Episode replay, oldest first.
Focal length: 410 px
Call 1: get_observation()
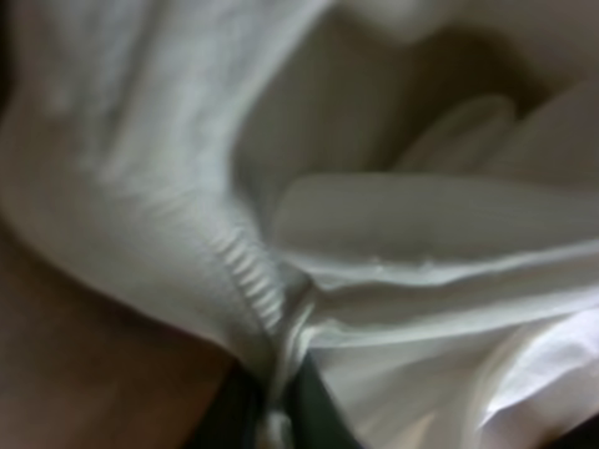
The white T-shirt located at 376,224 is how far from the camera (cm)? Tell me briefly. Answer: Roughly 9.9 centimeters.
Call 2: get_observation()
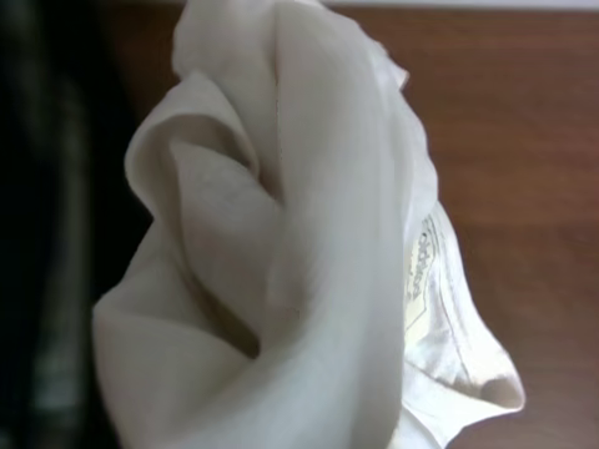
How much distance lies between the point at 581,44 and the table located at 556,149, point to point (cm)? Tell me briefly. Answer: Close to 8.0 centimeters.
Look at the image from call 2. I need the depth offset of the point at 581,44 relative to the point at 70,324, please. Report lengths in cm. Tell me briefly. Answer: The point at 581,44 is farther by 10.8 centimeters.
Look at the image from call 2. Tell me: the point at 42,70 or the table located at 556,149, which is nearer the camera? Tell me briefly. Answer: Going with the point at 42,70.
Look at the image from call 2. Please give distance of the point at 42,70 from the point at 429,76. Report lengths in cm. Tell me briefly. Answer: The distance is about 23.0 centimeters.
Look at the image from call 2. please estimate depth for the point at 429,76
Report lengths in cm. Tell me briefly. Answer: 27.0 centimeters.
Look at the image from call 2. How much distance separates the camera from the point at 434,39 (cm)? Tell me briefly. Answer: Depth: 27.5 centimeters.
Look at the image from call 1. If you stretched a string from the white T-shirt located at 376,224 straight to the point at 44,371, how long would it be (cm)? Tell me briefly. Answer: Best guess: 7.7 centimeters.
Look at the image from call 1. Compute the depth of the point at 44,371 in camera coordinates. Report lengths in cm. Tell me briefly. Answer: Around 7.4 centimeters.
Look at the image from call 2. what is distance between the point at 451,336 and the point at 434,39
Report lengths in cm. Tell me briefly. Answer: About 20.4 centimeters, straight-line.
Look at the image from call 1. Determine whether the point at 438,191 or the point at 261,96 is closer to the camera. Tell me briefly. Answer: That's the point at 261,96.
